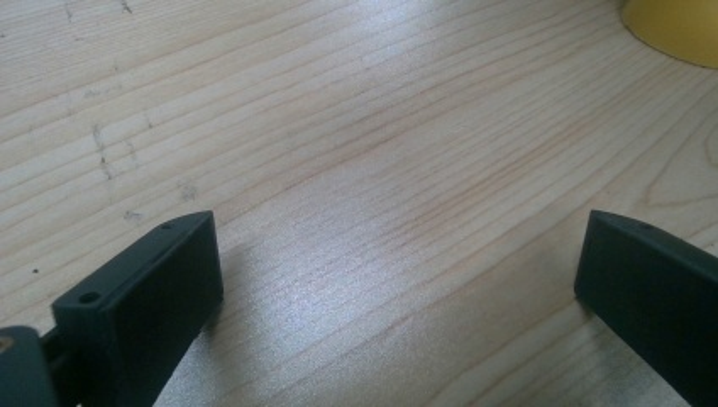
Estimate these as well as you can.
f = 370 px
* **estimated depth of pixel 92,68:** 5.2 in
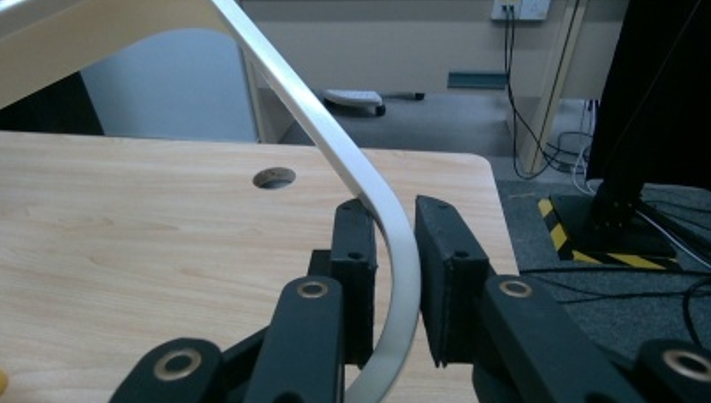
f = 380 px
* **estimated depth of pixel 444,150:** 68.0 in
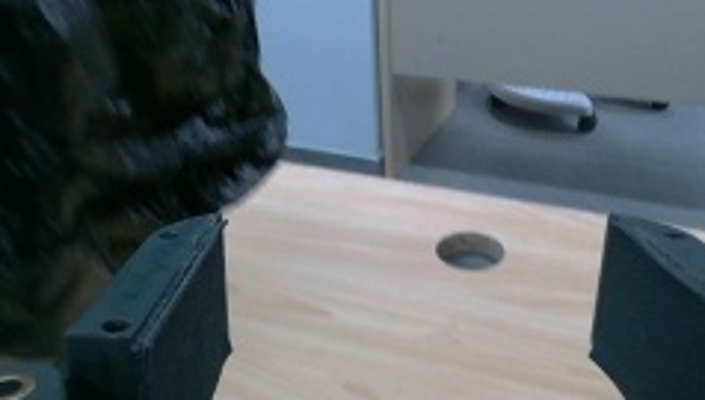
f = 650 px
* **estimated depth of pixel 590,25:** 54.9 in
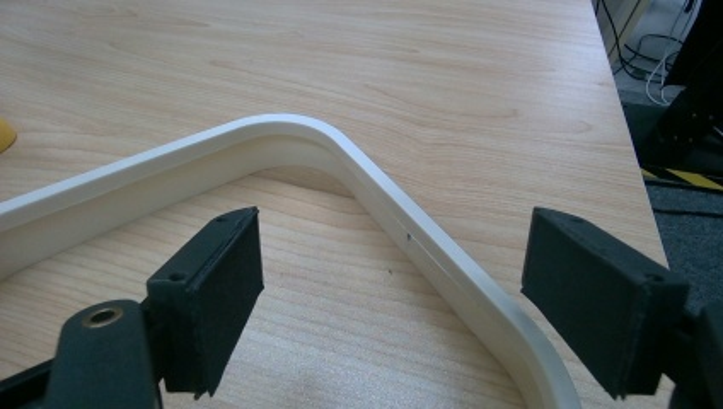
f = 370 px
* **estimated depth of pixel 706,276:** 33.8 in
